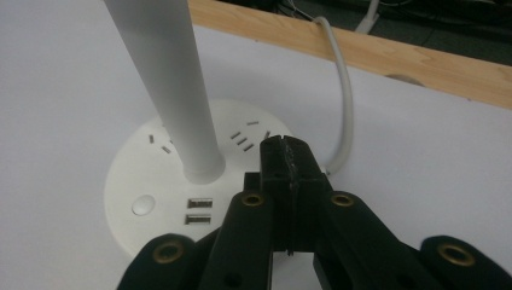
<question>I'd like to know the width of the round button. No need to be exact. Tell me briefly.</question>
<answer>About 1cm across.</answer>
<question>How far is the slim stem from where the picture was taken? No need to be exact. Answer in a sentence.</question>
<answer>It's roughly 10cm from the lens.</answer>
